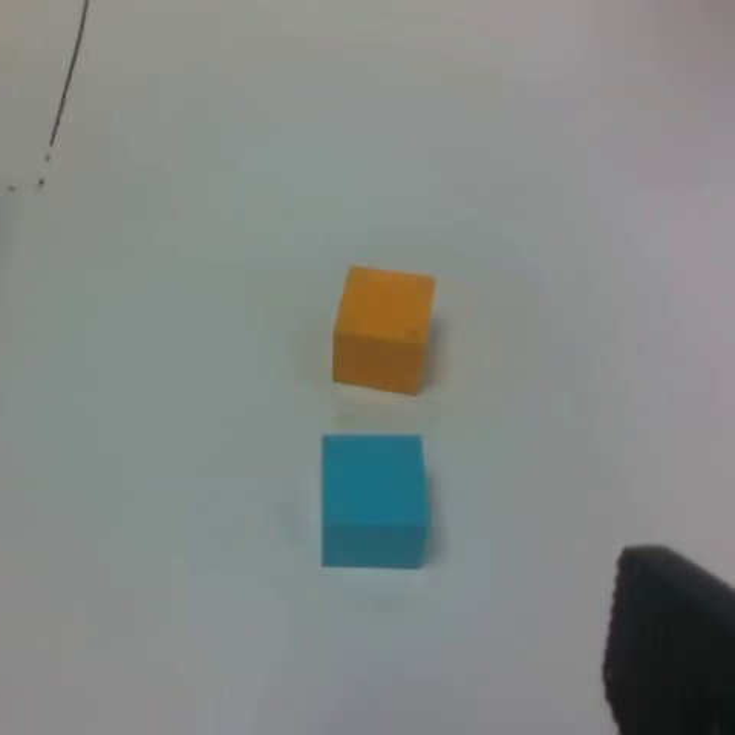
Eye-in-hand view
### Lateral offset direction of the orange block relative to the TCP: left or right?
Right.

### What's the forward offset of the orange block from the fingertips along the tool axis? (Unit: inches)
11.3 inches.

